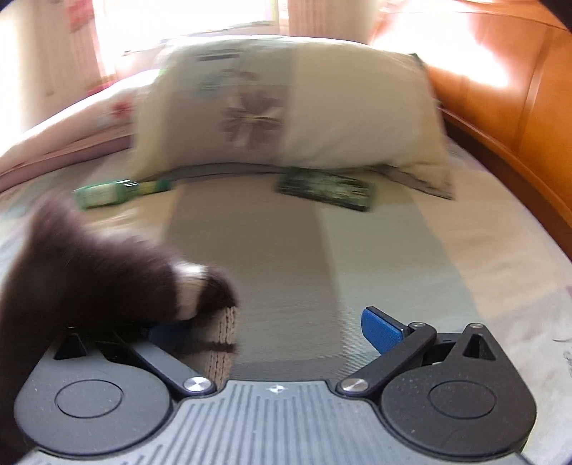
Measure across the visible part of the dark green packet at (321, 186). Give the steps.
Actual span ≈ 15.8 cm
Edges: (280, 177), (372, 198)
Span in pixels = sqrt((372 - 280)^2 + (198 - 177)^2) = 94 px
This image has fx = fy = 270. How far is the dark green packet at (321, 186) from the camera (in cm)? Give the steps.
Depth = focal length * actual span / span in pixels = 270 * 15.8 / 94 = 45.4 cm
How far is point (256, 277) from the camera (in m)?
0.308
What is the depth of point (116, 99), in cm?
55.4
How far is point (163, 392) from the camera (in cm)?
7.0
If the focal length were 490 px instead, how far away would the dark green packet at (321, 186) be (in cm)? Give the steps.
Depth = focal length * actual span / span in pixels = 490 * 15.8 / 94 = 82.4 cm
